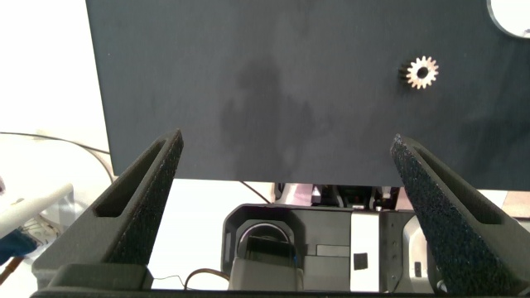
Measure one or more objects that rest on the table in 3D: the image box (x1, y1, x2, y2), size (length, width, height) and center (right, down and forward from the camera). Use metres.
- copper gear: [406, 56, 439, 89]; [0.041, 0.038, 0.025]; [0.209, -0.105, 0.366] m

